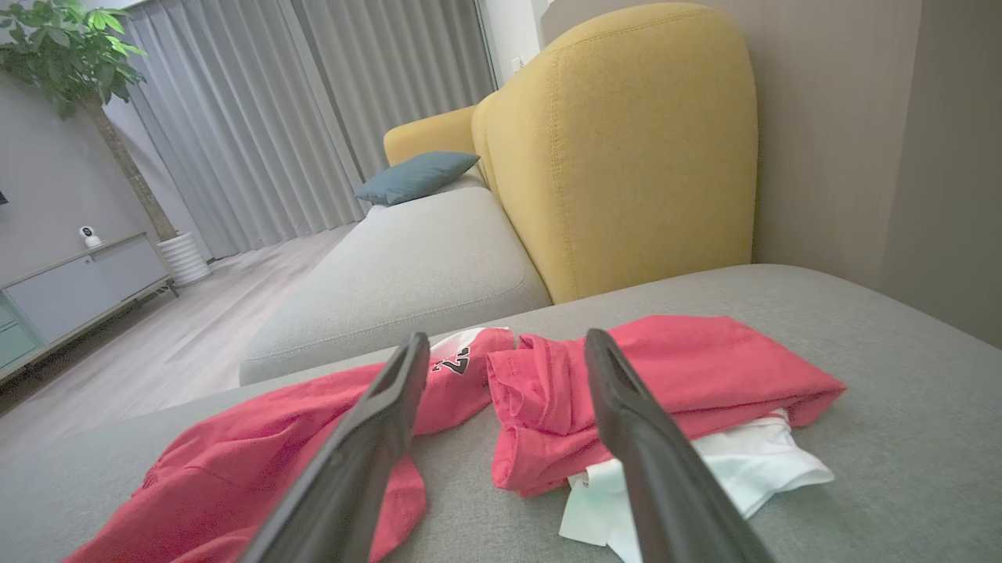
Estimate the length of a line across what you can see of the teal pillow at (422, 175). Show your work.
True size ≈ 52.2 cm
Edges: (366, 200), (472, 154)
Size in the image = √((472 − 366)² + (200 − 154)²) = 116 px
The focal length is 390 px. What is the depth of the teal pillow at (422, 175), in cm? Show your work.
Distance = focal length × true size / size in the image = 390 × 52.2 / 116 = 175.5 cm
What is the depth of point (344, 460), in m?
0.069
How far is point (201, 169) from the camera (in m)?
3.372
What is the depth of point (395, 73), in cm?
327.1
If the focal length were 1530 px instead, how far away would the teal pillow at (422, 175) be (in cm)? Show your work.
Distance = focal length × true size / size in the image = 1530 × 52.2 / 116 = 688.5 cm
